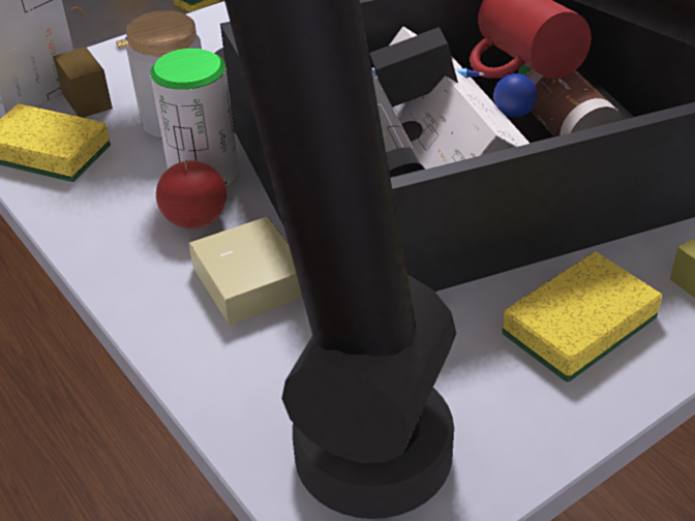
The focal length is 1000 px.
depth at the block seen at (83, 82) (centimeters): 103.0
depth at the box seen at (413, 66) (centimeters): 89.2
depth at the spot at pixel (101, 99) (centimeters): 105.2
depth at the ball seen at (515, 95) (centimeters): 91.9
